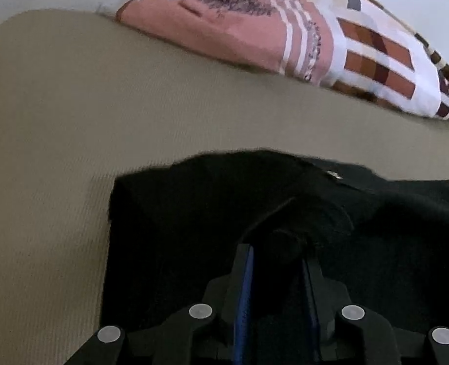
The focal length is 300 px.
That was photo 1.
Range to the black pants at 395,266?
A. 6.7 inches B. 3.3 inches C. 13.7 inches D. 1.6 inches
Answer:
A
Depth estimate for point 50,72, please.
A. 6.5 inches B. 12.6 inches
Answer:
B
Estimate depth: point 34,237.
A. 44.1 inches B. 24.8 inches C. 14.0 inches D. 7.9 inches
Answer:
D
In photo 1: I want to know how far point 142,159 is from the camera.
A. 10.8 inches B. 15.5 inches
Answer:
A
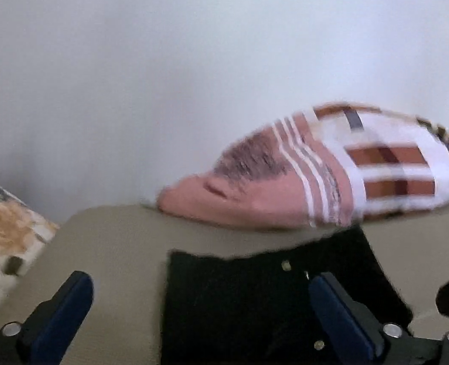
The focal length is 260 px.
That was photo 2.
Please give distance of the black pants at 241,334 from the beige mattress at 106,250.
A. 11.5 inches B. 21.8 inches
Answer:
A
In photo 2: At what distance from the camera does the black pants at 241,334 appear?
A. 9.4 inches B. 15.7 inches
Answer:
A
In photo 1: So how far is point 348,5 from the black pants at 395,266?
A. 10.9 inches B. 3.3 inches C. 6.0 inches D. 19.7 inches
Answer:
D
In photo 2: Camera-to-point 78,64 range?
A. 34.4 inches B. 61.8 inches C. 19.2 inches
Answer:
C
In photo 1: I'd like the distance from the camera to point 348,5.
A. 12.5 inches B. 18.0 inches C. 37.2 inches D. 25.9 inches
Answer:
B
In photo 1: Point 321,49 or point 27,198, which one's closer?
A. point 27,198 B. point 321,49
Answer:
A
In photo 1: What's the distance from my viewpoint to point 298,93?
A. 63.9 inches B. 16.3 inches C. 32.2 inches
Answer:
B
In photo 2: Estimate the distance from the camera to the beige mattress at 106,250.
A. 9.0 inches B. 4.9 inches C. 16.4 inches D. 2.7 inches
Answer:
C
